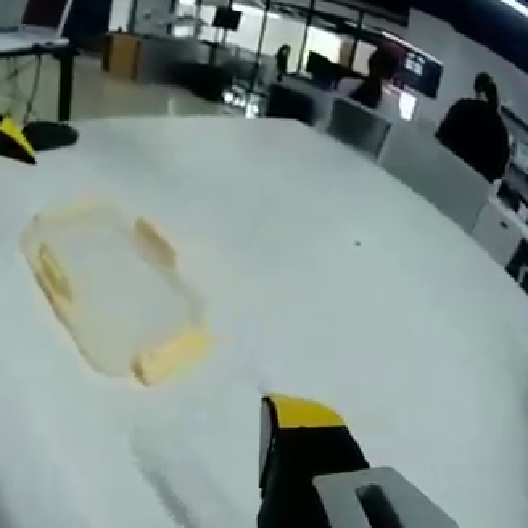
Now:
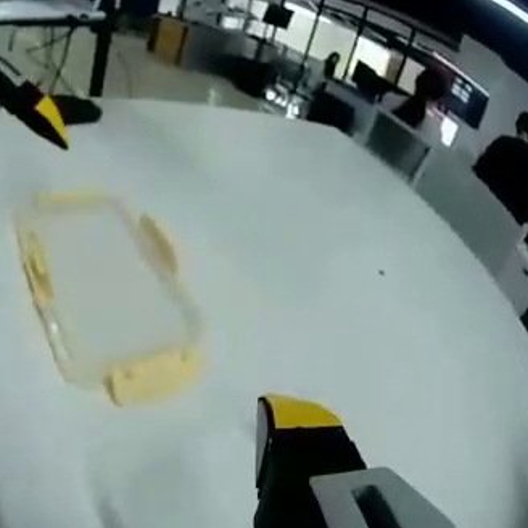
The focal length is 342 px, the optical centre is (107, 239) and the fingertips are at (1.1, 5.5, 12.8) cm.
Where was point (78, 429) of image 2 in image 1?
[115, 412]
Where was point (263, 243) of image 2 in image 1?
[248, 233]
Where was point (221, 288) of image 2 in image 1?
[216, 276]
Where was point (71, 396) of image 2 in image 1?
[102, 384]
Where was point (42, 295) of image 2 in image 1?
[62, 299]
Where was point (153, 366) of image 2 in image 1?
[171, 349]
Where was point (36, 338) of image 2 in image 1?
[61, 338]
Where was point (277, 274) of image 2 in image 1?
[265, 258]
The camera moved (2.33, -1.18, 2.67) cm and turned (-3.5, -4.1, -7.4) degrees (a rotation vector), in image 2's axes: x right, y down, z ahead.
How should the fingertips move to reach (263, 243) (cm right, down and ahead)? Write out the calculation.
In image 1: (248, 233)
Lens distortion: too large to triangulate
Depth by eye ≈ 33.0 cm
Right of the camera ≈ 16.3 cm
Down from the camera ≈ 0.5 cm
Offset = (right, down, depth) - fingertips = (16.3, 0.5, 33.0) - (1.1, 5.5, 12.8) = (15.2, -5.0, 20.2) cm
Is that point where the fingertips would close? no
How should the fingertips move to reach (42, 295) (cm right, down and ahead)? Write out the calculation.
In image 1: (62, 299)
Lens distortion: small
With the camera's turn undone = (62, 299) rotated by (3.5, 4.1, 7.4) degrees = (81, 273)
Disparity in x = 81 - 42 = 39 px
Pixels from centre = 81 - 107 = -26 px
Depth = (focal length × move right - pixels from centre × move ahead) / disparity = (342 × 2.33 - (-26) × 2.67) / 39 = (796.86 - (-69.42)) / 39 = 866.28 / 39 = 22.2 cm
Right of the camera = (x - centre x) × depth / focal length = (42 - 107) × 22.2 / 342 = -4.2 cm
Down from the camera = (y - centre y) × depth / focal length = (295 - 239) × 22.2 / 342 = 3.6 cm
Offset = (right, down, depth) - fingertips = (-4.2, 3.6, 22.2) - (1.1, 5.5, 12.8) = (-5.3, -1.9, 9.4) cm
Is that point where the fingertips would close? no
